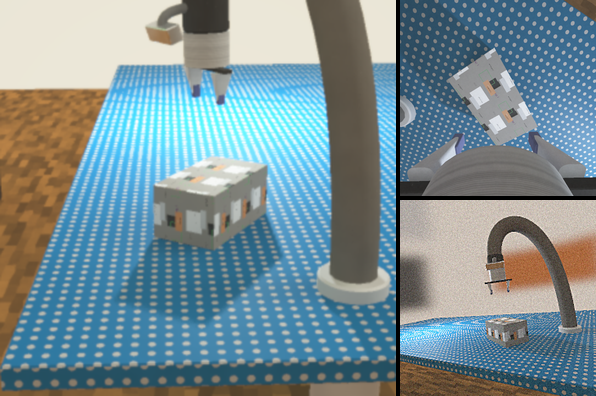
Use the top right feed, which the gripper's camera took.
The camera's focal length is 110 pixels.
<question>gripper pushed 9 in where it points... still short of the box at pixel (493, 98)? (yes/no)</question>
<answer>no</answer>
